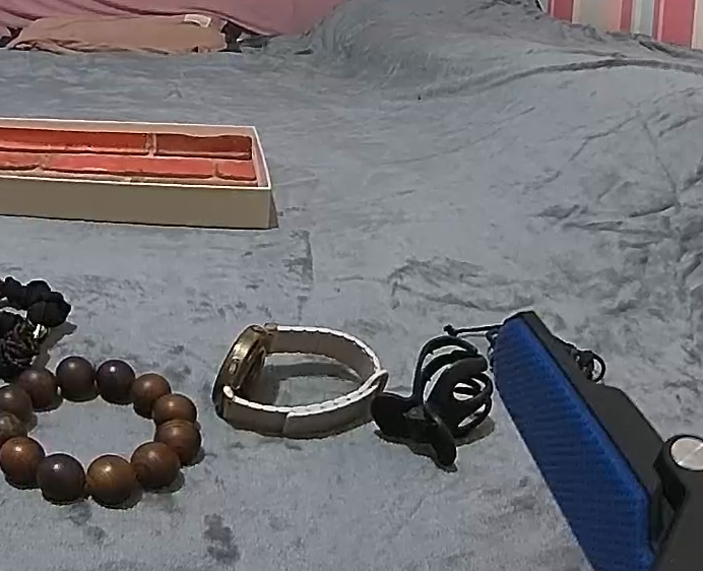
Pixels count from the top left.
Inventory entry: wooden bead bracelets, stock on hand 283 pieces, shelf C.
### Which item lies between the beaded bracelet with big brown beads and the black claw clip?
A watch with a pale strap lies between them.

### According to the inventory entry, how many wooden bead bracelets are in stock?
283 pieces

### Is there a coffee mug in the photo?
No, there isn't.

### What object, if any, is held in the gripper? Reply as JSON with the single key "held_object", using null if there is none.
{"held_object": null}

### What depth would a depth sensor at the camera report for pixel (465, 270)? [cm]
From the viewpoint of this photo, pixel (465, 270) is 45.3 cm away.

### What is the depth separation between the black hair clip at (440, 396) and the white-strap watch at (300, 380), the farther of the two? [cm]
The white-strap watch at (300, 380) is farther from the camera than the black hair clip at (440, 396) by 5.2 cm.

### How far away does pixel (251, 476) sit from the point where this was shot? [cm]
The z-distance from the camera to pixel (251, 476) is 25.8 cm.

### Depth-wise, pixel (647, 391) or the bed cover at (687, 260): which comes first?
Comparing pixel (647, 391) and the bed cover at (687, 260), the smaller distance from the camera belongs to pixel (647, 391).

